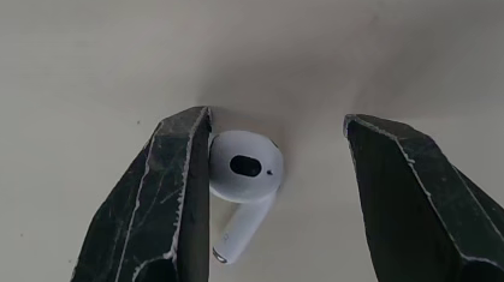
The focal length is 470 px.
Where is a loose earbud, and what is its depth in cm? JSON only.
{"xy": [239, 183], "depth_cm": 9.7}
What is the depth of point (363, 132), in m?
0.09
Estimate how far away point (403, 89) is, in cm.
10.7
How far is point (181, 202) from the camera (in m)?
0.07
